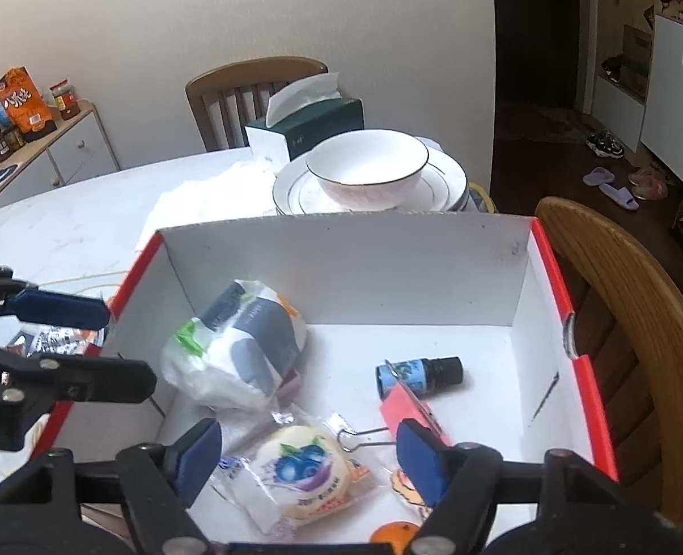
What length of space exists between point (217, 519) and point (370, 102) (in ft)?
4.03

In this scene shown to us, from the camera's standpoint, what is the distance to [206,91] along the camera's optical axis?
1153mm

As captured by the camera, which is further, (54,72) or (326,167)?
(54,72)

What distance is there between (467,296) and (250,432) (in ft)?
0.62

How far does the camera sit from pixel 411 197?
16.37 inches

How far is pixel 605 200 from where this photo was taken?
5.828 feet

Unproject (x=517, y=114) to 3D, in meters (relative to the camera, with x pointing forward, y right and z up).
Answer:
(2.535, 1.192, 1.125)

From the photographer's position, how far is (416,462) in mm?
109

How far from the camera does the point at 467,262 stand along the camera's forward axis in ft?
0.97

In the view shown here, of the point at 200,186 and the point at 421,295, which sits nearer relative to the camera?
the point at 421,295

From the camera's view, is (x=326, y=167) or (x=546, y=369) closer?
(x=546, y=369)

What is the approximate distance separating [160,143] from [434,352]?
1.31 metres

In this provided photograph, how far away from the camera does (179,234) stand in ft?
0.99

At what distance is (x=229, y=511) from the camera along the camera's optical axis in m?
0.24

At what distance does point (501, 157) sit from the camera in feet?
6.94

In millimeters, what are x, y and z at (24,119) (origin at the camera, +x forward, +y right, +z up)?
(989, -974, 539)

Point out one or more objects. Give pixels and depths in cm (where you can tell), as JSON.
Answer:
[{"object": "tissue pack", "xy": [241, 350], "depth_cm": 24.8}, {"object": "pink binder clip", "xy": [408, 409]}, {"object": "wooden chair", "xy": [660, 367], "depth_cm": 29.6}, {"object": "orange", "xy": [394, 537]}, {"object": "white cardboard box", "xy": [348, 270], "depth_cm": 31.3}, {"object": "blueberry snack packet", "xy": [303, 474], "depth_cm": 21.3}]

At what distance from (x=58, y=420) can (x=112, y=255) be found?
1.147 feet
